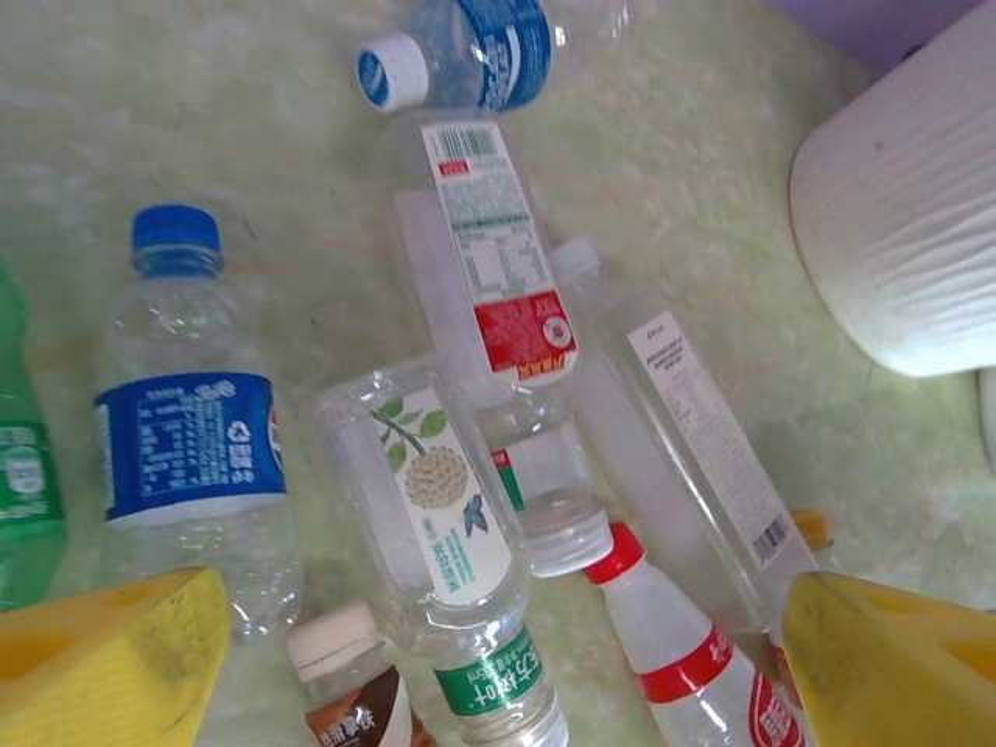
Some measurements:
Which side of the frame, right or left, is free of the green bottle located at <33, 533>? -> Right
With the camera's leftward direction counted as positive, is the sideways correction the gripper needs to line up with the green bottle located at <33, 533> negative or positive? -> Positive
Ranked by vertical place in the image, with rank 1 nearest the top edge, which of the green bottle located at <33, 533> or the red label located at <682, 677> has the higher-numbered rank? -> The red label
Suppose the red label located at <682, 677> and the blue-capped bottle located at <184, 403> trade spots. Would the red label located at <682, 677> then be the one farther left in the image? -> Yes
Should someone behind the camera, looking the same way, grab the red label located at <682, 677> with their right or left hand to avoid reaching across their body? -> Right
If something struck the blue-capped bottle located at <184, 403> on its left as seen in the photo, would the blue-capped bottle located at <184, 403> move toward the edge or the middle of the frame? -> The middle
